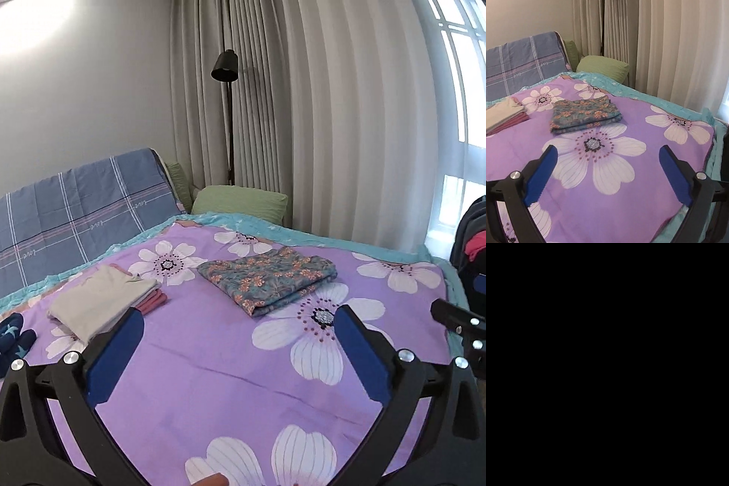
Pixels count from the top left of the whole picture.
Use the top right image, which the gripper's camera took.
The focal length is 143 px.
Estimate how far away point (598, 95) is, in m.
0.745
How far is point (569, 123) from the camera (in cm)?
39.7
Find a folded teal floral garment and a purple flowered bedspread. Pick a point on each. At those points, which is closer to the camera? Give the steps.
Folded teal floral garment: pixel (584, 113), depth ≈ 44.0 cm
Purple flowered bedspread: pixel (608, 215), depth ≈ 20.3 cm
Depths: 20.3 < 44.0
Closer: purple flowered bedspread
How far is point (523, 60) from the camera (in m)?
1.029
